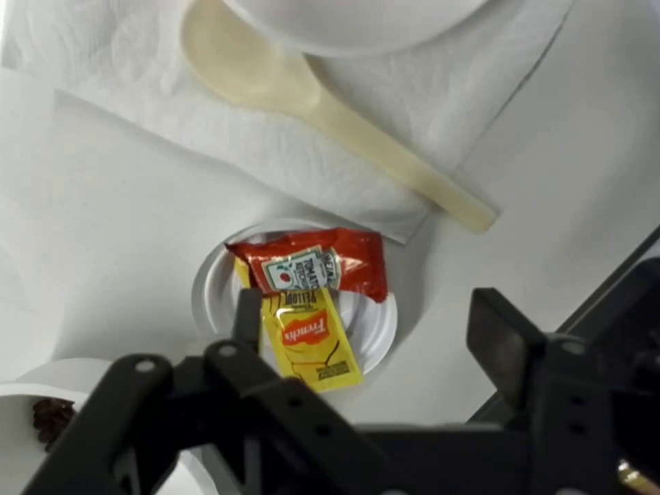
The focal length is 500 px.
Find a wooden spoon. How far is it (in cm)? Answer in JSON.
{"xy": [376, 144], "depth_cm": 19.7}
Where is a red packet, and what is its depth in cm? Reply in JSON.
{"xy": [359, 258], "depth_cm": 20.8}
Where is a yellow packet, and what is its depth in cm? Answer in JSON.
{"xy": [307, 337], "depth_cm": 23.2}
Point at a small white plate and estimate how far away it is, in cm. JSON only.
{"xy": [379, 344], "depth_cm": 24.6}
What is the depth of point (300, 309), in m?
0.228
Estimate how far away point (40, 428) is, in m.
0.298
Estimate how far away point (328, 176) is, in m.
0.203
